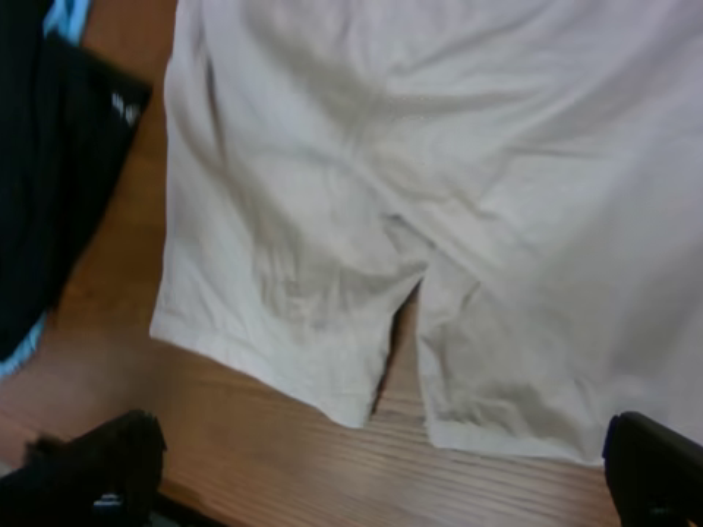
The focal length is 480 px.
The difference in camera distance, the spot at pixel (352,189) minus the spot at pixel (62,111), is -4.1 in.
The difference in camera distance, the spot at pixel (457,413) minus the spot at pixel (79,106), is -4.8 in.
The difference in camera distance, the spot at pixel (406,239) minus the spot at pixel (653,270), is 3.0 in.
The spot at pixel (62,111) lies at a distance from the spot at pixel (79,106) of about 0.9 in.
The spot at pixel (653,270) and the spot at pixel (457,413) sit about 7.6 in from each other.
